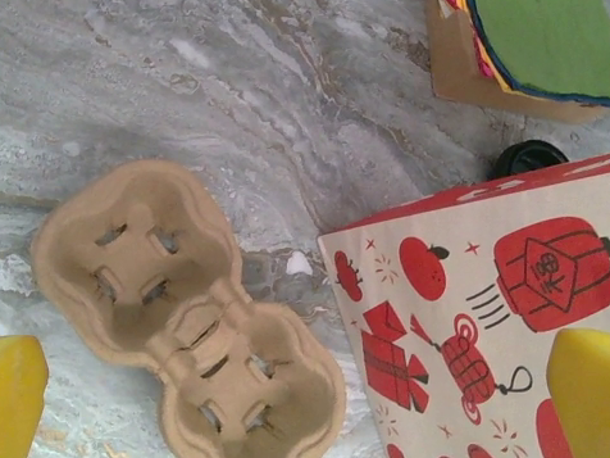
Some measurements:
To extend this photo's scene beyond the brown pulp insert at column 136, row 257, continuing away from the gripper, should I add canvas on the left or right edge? Left.
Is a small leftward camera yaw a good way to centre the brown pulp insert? Yes.
